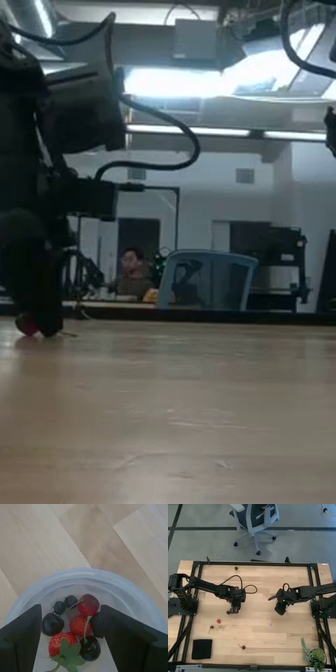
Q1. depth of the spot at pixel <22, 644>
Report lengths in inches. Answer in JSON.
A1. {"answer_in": 2.5}

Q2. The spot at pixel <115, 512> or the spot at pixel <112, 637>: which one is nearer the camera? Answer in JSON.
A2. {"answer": "spot at pixel <112, 637>"}

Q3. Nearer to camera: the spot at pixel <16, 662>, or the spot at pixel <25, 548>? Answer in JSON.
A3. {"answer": "spot at pixel <16, 662>"}

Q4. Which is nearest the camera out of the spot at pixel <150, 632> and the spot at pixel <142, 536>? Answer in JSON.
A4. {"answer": "spot at pixel <150, 632>"}

